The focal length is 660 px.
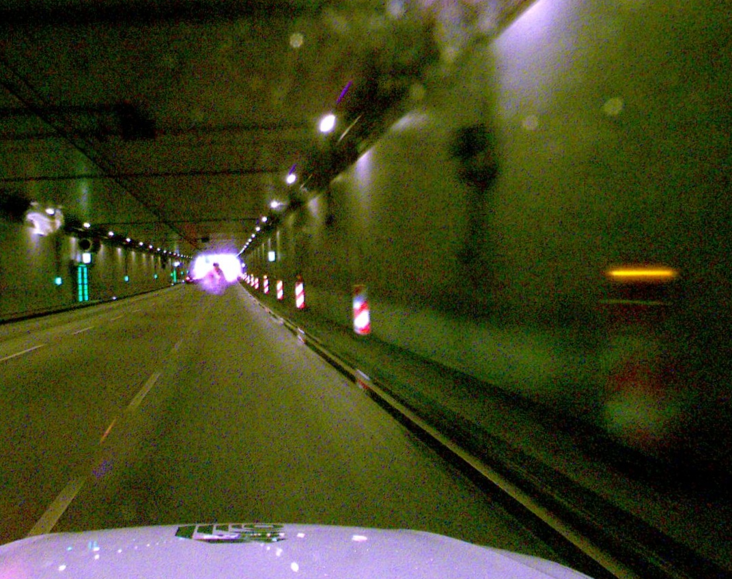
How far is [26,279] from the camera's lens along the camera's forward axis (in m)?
27.9

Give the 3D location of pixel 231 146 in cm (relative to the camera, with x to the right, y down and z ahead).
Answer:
(-382, -388, 1780)

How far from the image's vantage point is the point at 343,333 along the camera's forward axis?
1671 centimetres

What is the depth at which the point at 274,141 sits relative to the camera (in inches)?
687

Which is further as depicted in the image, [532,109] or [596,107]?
[532,109]

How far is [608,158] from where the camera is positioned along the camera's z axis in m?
6.11

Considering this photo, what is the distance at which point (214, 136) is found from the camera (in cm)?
1644

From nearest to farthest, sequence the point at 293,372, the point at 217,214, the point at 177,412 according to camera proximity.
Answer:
the point at 177,412 < the point at 293,372 < the point at 217,214

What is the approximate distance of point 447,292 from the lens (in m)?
10.2

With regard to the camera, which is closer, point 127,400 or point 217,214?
point 127,400

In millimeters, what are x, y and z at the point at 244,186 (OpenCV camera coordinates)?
(-5016, -4050, 25863)

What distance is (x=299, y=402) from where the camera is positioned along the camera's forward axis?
8.22m

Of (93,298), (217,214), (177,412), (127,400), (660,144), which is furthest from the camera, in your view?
(93,298)

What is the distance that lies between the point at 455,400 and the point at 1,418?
5036mm

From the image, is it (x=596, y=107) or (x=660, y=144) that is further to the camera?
(x=596, y=107)

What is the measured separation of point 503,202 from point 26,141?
42.4ft

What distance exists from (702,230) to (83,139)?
1457cm

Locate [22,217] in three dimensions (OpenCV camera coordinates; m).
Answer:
(-15.59, -3.23, 27.32)

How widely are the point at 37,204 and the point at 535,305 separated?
2717 cm

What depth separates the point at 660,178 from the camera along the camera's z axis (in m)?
5.49

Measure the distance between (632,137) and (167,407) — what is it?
5.34 m

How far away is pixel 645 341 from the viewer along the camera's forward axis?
5.19 metres

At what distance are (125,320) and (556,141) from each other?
62.3ft
